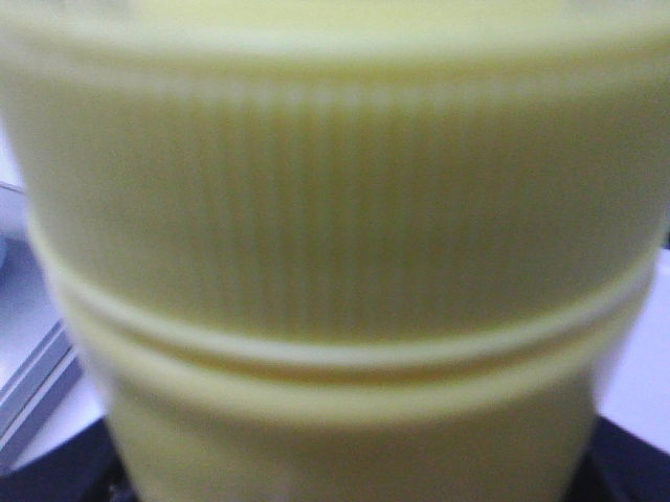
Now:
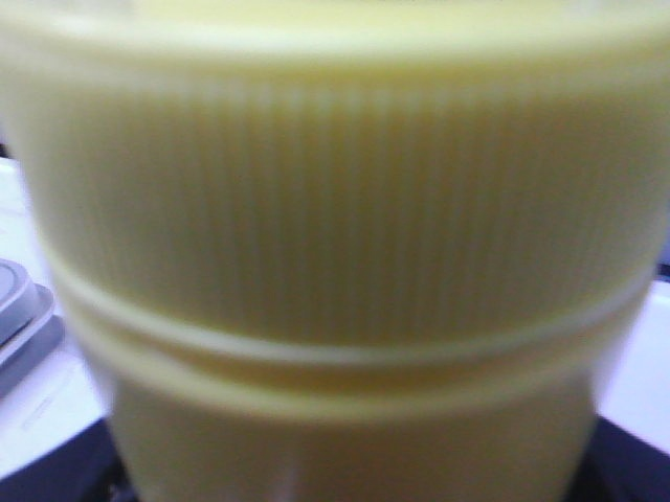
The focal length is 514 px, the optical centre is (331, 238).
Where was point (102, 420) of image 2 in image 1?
on the gripper
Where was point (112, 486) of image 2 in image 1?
on the gripper
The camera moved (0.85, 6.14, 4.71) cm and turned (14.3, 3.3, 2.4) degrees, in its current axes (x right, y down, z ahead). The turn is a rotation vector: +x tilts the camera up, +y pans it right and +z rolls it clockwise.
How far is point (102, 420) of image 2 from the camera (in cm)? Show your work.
Match in image 1: it moves with the camera, so can't triangulate
Estimated depth ≈ 7.8 cm
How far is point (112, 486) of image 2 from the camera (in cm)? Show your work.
Match in image 1: it moves with the camera, so can't triangulate
Estimated depth ≈ 5.7 cm
